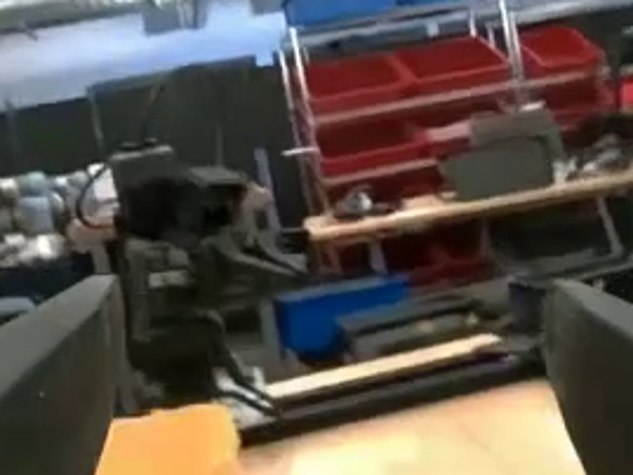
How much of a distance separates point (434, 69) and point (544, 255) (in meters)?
1.00

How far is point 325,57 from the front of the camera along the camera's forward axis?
11.799 ft

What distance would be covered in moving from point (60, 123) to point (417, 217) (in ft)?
8.46

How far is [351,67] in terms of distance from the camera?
11.766 ft

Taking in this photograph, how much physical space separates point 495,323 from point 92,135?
306.4 cm

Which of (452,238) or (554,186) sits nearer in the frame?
(554,186)

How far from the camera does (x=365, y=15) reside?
3687 millimetres

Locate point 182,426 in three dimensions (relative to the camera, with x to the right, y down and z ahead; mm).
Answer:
(-116, 161, 661)

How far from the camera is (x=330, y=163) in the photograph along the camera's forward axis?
355.7 cm

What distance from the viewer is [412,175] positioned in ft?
11.84

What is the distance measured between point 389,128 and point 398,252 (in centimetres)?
59.5

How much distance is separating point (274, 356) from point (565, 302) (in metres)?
2.86

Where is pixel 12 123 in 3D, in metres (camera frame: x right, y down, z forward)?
(-1.915, -0.717, 4.643)

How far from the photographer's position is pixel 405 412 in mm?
805

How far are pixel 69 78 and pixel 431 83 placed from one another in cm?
246.5

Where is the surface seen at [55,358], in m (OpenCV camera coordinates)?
(-0.027, 0.013, 0.079)

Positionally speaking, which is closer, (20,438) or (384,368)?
(20,438)

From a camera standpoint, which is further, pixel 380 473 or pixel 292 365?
pixel 292 365

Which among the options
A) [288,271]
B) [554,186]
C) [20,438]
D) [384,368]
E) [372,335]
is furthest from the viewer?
[554,186]

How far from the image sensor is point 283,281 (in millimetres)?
648

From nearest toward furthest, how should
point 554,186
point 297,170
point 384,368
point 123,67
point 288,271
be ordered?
point 288,271 → point 384,368 → point 554,186 → point 297,170 → point 123,67

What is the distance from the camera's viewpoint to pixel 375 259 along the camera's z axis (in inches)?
135.93

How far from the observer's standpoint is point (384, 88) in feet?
11.82
